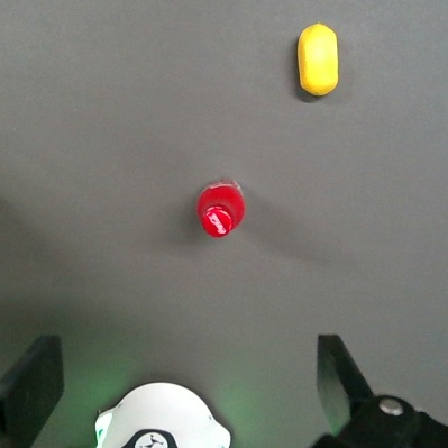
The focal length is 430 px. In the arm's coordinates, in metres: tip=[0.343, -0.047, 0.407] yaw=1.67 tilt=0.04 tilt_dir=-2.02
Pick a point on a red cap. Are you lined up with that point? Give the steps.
Red cap: pixel (218, 211)
Going straight down, the gripper lands at: (211, 225)
Offset right in the picture ≈ 0.006 m
Offset up in the picture ≈ 0.012 m
Picture right, in the arm's axes = (cos(yaw), sin(yaw)) = (cos(1.67), sin(1.67)) = (-0.099, 0.995)
Picture up, in the arm's axes = (-sin(yaw), cos(yaw)) = (-0.995, -0.099)
Move = offset right × picture right + offset up × picture up = 0.006 × (-0.099, 0.995) + 0.012 × (-0.995, -0.099) = (-0.013, 0.005) m
Goal = tip + move = (0.343, -0.047) + (-0.013, 0.005) = (0.330, -0.042) m
Length of the move = √((-0.013)² + 0.005²) = 0.014 m
Lined up (within 0.02 m)? 0.014 < 0.02, so yes
